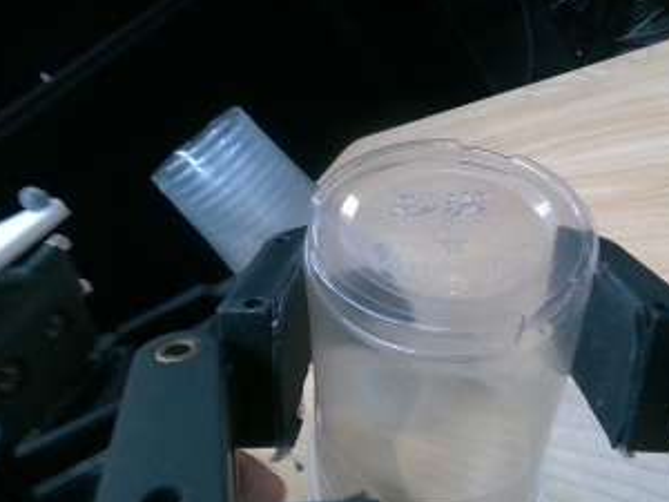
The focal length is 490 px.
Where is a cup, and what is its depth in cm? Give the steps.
Location: (451, 237)
Edges: (311, 325), (578, 325)
Apparent span = 578 − 311 = 267 px
Physical span ≈ 4.4 cm
Depth = focal length × physical span ÷ apparent span = 490 × 4.4 ÷ 267 = 8.1 cm
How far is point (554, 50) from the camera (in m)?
1.52
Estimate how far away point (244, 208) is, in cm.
20.2
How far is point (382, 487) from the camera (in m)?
0.09
